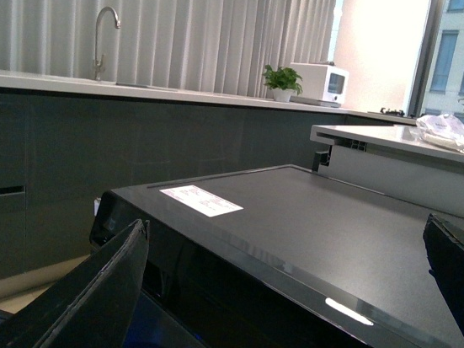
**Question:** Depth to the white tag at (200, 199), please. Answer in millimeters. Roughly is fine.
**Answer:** 523 mm

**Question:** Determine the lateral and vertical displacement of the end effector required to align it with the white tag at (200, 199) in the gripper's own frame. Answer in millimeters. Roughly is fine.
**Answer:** Left 87 mm, down 259 mm

